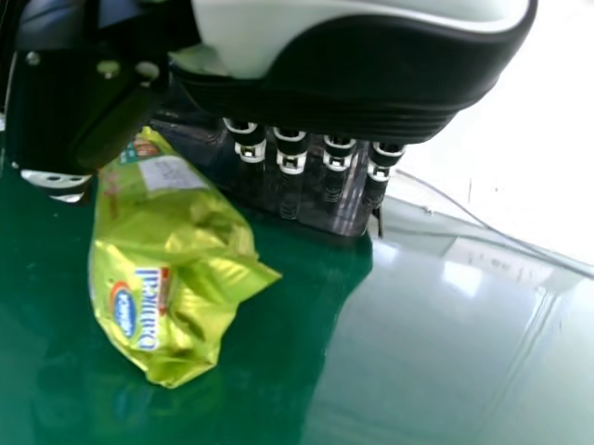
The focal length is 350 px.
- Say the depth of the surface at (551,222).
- approx. 56.6 cm
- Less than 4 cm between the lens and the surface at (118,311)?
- no
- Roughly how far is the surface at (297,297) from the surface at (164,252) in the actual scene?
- approx. 9.0 cm
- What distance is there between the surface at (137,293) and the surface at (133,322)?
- approx. 0.9 cm
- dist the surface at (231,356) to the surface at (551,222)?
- approx. 65.1 cm
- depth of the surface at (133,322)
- approx. 7.7 cm
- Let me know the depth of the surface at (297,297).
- approx. 15.2 cm
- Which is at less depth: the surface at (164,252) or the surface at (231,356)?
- the surface at (164,252)
